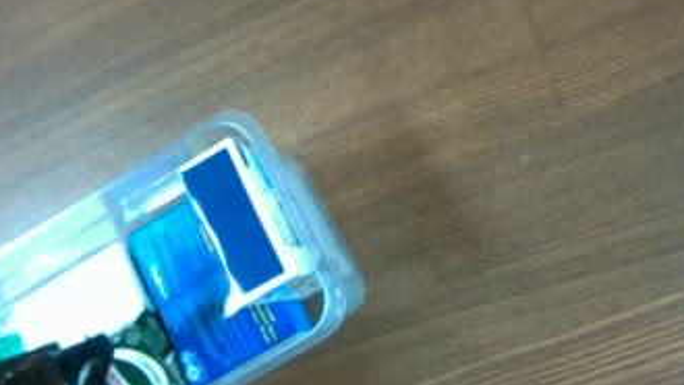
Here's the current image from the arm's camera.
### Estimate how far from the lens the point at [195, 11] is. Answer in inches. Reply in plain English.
The point at [195, 11] sits about 19.5 inches away.

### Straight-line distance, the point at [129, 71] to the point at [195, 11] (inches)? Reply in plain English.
Somewhere around 2.6 inches.

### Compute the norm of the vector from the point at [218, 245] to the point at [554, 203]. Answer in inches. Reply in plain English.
8.0 inches

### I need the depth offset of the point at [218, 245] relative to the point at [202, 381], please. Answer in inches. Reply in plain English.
Around -2.9 inches, I think.

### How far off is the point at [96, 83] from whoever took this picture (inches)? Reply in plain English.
Roughly 20.2 inches.

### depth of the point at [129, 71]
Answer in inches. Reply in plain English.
Estimated at 19.9 inches.

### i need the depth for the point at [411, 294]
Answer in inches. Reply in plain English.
Close to 16.9 inches.

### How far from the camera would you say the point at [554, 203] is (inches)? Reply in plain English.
16.0 inches from the camera.

